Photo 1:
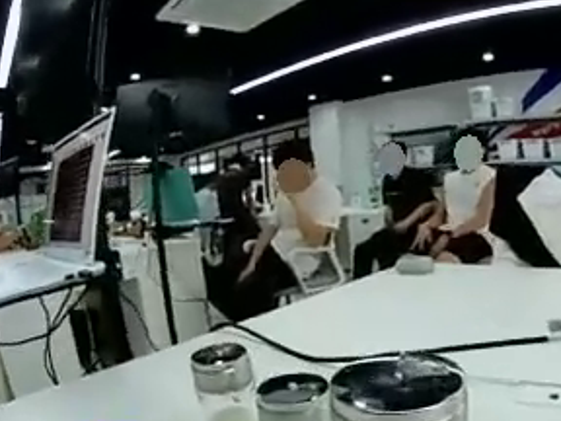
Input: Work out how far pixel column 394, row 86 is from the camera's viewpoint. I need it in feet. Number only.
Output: 18.0
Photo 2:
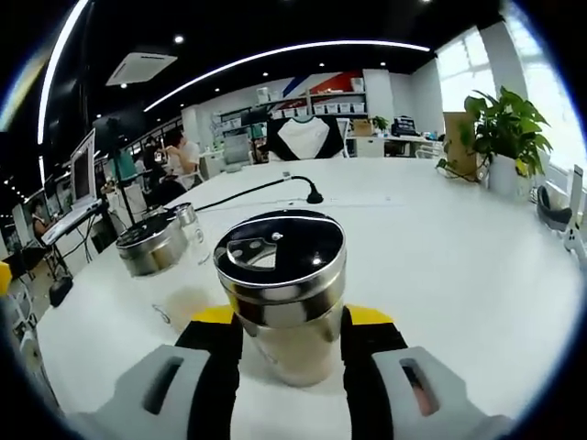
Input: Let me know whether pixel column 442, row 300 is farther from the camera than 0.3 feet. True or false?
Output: true
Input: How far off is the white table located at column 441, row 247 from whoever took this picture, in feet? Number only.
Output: 0.7
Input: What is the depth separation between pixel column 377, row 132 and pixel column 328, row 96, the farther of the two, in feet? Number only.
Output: 5.8
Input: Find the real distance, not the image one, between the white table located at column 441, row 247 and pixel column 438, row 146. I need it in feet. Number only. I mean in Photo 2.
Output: 9.2
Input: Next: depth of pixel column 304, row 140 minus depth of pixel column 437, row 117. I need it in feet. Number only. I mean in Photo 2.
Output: -5.6
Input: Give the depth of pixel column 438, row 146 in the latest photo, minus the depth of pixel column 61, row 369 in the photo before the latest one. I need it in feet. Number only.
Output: 1.4
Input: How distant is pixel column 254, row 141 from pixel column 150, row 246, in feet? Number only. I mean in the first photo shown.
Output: 14.9
